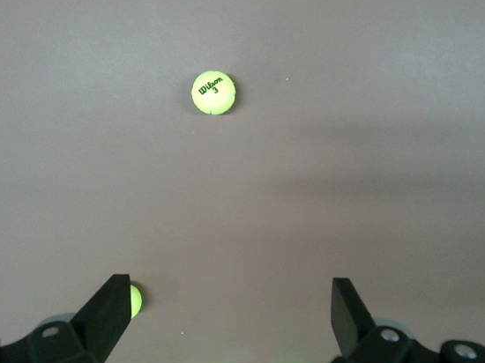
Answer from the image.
* **fingertip move to the ball located at x=213, y=86:** 5 centimetres left, 15 centimetres up, 37 centimetres forward
